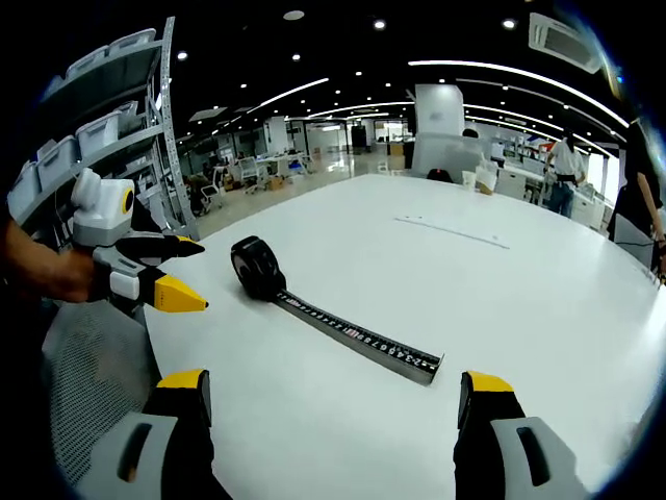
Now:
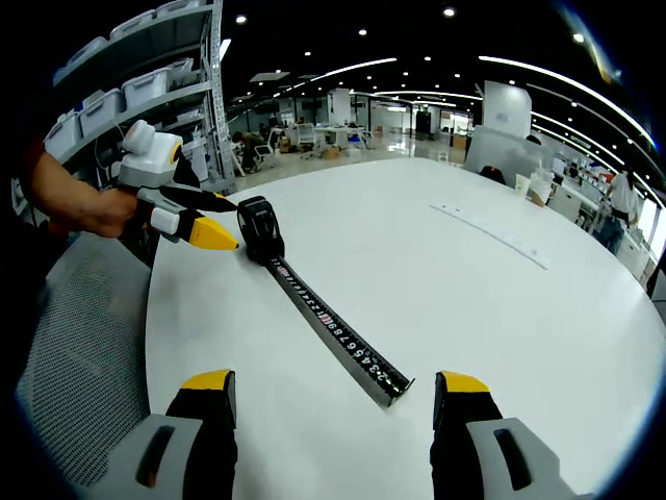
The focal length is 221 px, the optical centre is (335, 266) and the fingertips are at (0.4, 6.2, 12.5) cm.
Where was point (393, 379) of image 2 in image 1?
[426, 361]
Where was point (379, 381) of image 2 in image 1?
[417, 366]
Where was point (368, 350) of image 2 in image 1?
[398, 346]
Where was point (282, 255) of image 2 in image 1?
[285, 288]
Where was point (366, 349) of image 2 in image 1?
[396, 346]
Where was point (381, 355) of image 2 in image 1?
[410, 346]
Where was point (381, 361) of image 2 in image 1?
[412, 351]
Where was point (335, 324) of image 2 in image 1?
[362, 335]
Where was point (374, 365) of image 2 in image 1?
[407, 356]
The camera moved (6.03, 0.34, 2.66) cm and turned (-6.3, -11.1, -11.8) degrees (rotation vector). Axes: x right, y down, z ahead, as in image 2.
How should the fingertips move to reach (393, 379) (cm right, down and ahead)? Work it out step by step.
Match in image 1: (426, 361)
Lens distortion: too large to triangulate
Depth: about 15.2 cm
Right of the camera: about 4.5 cm
Down from the camera: about 8.9 cm
Offset = (right, down, depth) - fingertips = (4.5, 8.9, 15.2) - (0.4, 6.2, 12.5) = (4.1, 2.7, 2.7) cm
Between the fingers? no
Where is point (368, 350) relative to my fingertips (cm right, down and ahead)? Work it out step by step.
Match in image 1: (398, 346)
Lens distortion: small
Corrected for the turn = (398, 346) rotated by (6.3, 11.1, 11.8) degrees = (427, 340)
Parallax in x = 427 - 368 = 59 px
Pixels from centre = 427 - 335 = 92 px
Depth = (focal length * move right - pixels from centre * move ahead) / parallax = (221 * 6.03 - 92 * 2.66) / 59 = (1332.63 - 244.72) / 59 = 1087.91 / 59 = 18.4 cm
Right of the camera: about 3.0 cm
Down from the camera: about 7.4 cm
Offset = (right, down, depth) - fingertips = (3.0, 7.4, 18.4) - (0.4, 6.2, 12.5) = (2.6, 1.2, 5.9) cm
Between the fingers? no
